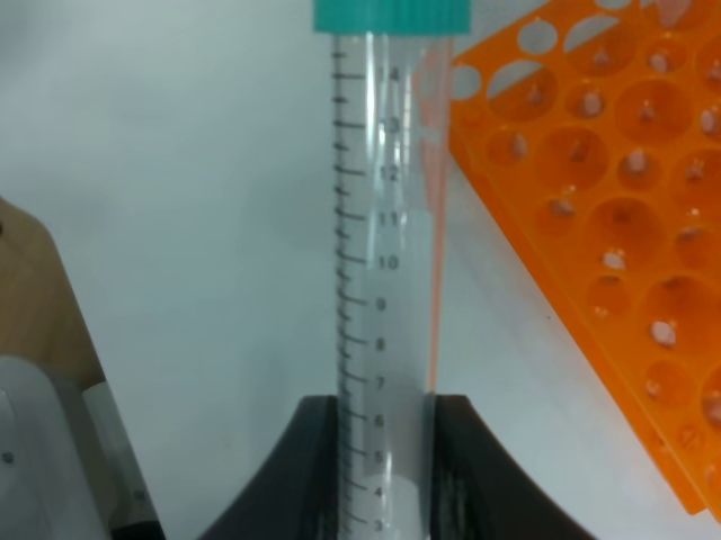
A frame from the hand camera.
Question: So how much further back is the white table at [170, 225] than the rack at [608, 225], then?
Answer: Around 5.5 cm

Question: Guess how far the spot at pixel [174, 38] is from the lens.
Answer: Around 32.8 cm

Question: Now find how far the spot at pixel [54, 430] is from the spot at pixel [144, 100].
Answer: Around 27.7 cm

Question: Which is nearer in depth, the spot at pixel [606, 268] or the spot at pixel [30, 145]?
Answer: The spot at pixel [606, 268]

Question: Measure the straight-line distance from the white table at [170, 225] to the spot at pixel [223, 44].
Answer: Around 8.9 cm

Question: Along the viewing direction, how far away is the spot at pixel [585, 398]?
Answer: Around 28.4 cm

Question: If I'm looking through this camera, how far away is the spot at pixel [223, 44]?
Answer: Around 32.2 cm

